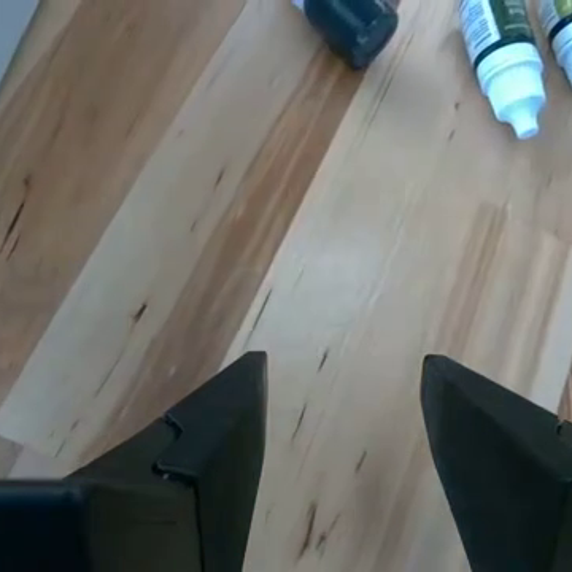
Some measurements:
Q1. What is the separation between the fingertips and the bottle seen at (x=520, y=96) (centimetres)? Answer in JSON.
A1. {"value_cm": 10.3}

